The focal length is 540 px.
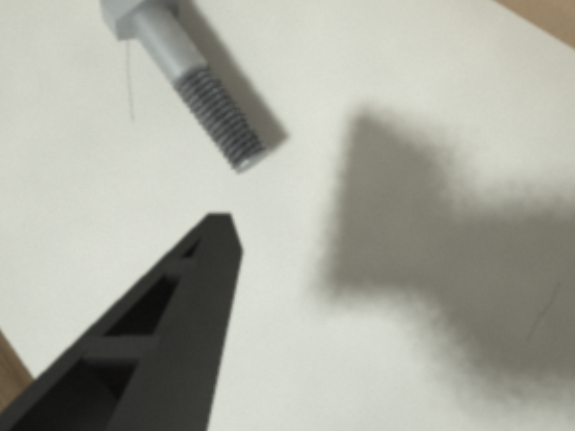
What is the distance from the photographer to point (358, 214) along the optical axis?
15.9 centimetres

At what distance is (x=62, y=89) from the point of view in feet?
0.577

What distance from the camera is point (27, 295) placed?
0.607 feet

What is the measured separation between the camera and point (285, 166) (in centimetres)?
16.3
